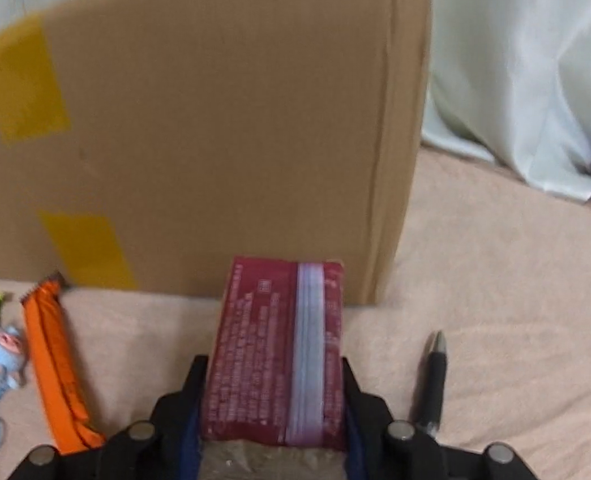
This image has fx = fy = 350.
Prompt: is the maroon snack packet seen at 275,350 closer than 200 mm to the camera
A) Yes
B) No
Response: A) Yes

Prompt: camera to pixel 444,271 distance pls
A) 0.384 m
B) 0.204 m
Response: B) 0.204 m

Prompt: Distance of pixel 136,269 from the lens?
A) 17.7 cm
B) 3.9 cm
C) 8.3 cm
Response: A) 17.7 cm

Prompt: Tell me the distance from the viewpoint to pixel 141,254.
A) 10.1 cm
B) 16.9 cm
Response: B) 16.9 cm

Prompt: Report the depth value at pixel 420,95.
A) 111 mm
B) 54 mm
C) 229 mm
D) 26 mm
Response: A) 111 mm

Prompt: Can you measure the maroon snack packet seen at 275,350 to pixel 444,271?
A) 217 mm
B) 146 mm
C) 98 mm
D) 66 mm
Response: B) 146 mm

